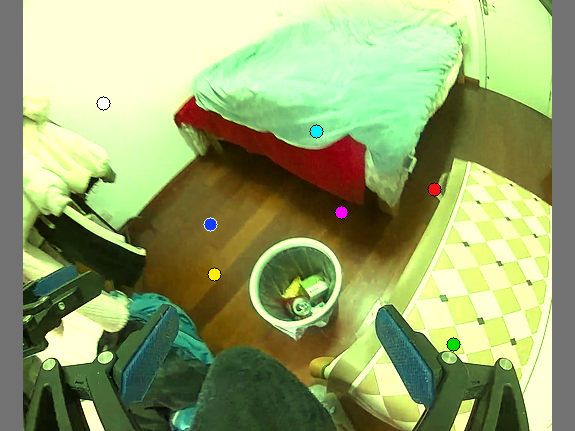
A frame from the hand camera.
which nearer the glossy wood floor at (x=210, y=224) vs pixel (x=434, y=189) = Pixel (x=434, y=189).
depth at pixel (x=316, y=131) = 736mm.
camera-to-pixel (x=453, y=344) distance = 254mm.
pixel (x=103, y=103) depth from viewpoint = 1067mm.
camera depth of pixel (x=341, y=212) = 1048mm.
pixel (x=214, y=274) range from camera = 1042mm.
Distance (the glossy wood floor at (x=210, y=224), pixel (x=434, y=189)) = 1185mm.
